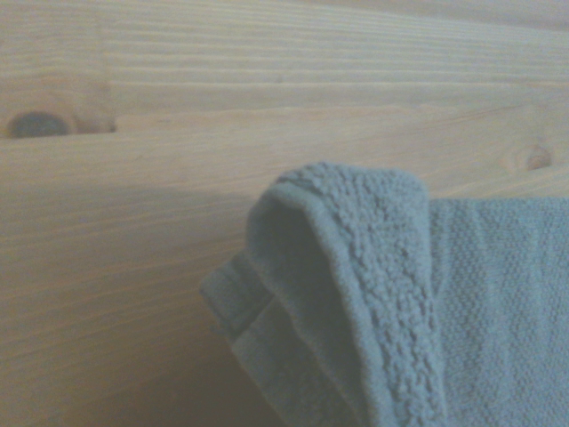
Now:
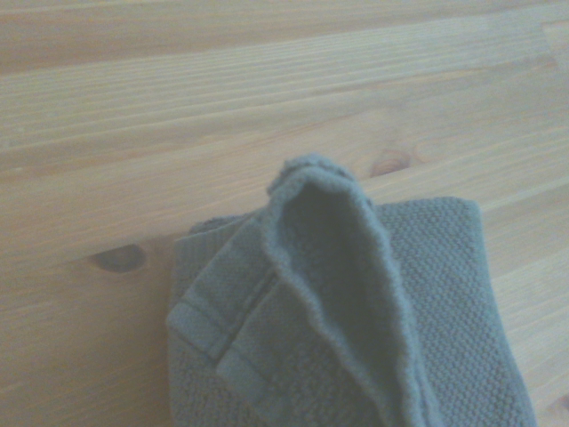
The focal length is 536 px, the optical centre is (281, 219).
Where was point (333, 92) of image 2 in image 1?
[504, 82]
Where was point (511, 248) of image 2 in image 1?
out of view
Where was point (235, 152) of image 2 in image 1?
[439, 125]
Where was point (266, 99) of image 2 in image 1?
[460, 77]
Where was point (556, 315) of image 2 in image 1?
out of view
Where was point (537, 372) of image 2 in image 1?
out of view
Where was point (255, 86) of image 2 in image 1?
[453, 63]
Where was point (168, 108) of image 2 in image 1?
[393, 70]
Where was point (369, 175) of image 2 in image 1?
[526, 168]
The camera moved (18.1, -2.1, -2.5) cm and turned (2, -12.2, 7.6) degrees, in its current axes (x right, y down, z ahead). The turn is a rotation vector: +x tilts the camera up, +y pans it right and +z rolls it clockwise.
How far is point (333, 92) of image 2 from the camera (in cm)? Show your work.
In image 1: (504, 82)
Lens distortion: small
Without the rotation = (504, 82) rotated by (-2, 12.2, -7.6) degrees = (627, 47)
Disparity in x = 627 - 333 = 294 px
Pixels from centre = 627 - 281 = 346 px
Depth = (focal length * move right - pixels from centre * move ahead) / disparity = (536 * 18.1 - 346 * (-2.5)) / 294 = (9701.6 - (-865)) / 294 = 10566.6 / 294 = 35.9 cm
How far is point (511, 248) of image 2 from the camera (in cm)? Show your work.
In image 1: out of view, so can't triangulate
Estimated depth: about 39.0 cm
